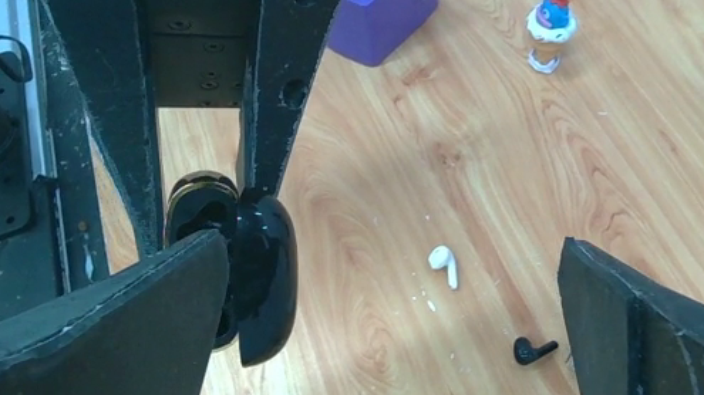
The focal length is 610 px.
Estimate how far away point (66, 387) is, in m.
0.082
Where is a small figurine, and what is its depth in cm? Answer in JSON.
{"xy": [552, 26], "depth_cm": 49.0}
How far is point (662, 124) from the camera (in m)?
0.503
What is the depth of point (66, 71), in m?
0.568
